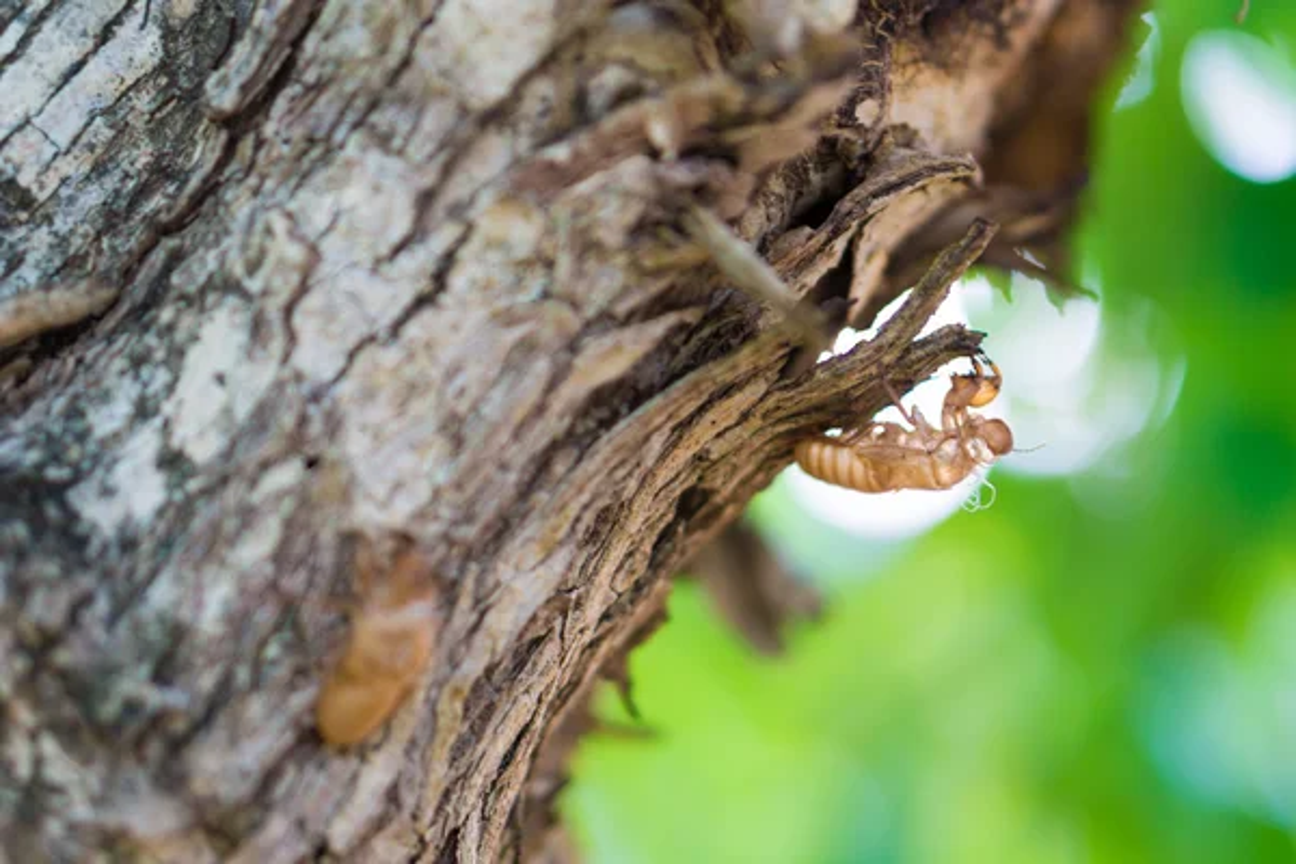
Seen from the camera, the brown insect shell at [381, 655] lies at a depth of 22.2cm.
The span of the brown insect shell at [381, 655] along its longest direction is 2.5cm.
